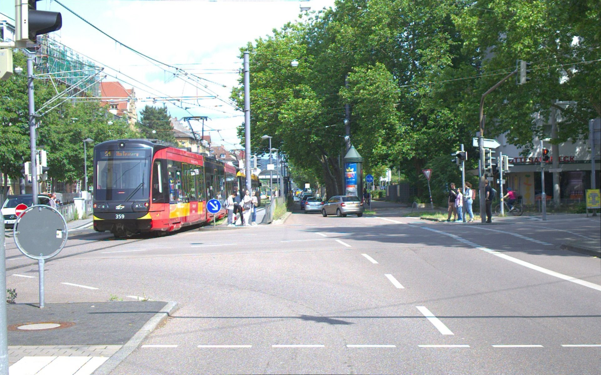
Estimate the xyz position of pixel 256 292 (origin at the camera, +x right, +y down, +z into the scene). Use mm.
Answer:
(-645, 1662, 16467)

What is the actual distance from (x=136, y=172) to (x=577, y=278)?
26719mm

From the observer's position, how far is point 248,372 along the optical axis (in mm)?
8887

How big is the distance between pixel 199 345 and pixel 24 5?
3.79 m

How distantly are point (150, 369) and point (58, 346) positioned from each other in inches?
67.2

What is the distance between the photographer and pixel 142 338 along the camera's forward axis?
10826 mm

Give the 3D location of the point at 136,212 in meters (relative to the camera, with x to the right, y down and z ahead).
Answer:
(-5.41, 0.95, 35.87)

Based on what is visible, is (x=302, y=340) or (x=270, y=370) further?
(x=302, y=340)

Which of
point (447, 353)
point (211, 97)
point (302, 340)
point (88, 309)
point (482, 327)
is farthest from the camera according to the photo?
point (211, 97)

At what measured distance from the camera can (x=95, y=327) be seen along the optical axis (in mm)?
11573

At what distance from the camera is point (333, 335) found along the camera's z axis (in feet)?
36.9

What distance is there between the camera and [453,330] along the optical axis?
11.6 m

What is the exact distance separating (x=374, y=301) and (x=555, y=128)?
58.3m

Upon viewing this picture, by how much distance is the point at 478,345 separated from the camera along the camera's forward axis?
10522mm

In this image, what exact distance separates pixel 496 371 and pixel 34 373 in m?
3.82

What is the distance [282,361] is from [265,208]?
41.2 metres

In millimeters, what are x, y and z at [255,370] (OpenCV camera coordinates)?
(-358, 1551, 8966)

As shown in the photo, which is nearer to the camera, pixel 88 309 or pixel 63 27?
pixel 63 27

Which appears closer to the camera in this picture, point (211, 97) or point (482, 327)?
point (482, 327)

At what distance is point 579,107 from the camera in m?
68.1

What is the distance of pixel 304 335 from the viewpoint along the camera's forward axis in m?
11.2

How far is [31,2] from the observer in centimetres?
813

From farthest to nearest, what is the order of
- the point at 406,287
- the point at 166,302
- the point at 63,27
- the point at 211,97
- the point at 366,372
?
the point at 211,97, the point at 406,287, the point at 166,302, the point at 366,372, the point at 63,27
